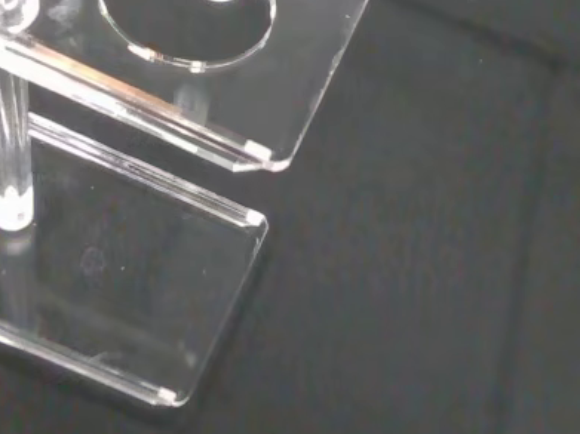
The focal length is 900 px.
**Question:** the camera and pixel x=205, y=412 more than 20 centimetres apart? Write 1 for yes and 0 for no.
**Answer:** 1

**Question:** How much is the distance from pixel x=469, y=313 to pixel x=465, y=357? I need it in cm. Say it as you would aloud.
**Answer:** Two centimetres

**Question:** How far away from the viewer does pixel x=469, y=313 sit? I need it in cm. Say it as you would aloud.
**Answer:** Forty-two centimetres

**Question:** Is pixel x=465, y=357 less than 28 centimetres away from where the picture was taken? Write 1 for yes and 0 for no.
**Answer:** 0

**Question:** How far from the camera would you say pixel x=557, y=148 is? I need it in cm. Say it as you would aloud.
**Answer:** Forty-eight centimetres

**Question:** What is the distance between the camera and pixel x=549, y=334? I need it in cm. Say it as you would aloud.
**Answer:** Forty-three centimetres

**Question:** Give the depth of pixel x=315, y=313 relative to the camera. I need it in cm. Say it as you would aloud.
**Answer:** Forty-one centimetres

